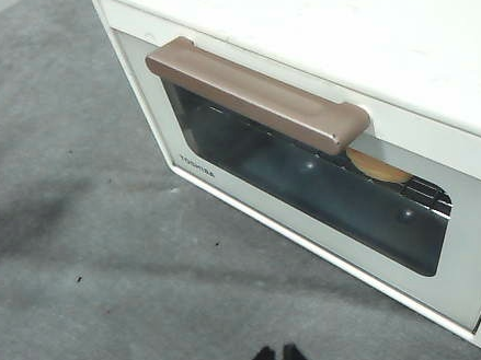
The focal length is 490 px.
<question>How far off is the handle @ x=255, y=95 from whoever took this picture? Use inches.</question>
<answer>9.8 in</answer>
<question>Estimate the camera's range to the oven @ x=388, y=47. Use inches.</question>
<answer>9.2 in</answer>
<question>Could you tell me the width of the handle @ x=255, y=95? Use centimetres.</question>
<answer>2.5 cm</answer>
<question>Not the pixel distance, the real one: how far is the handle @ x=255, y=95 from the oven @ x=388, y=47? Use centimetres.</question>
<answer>6.7 cm</answer>
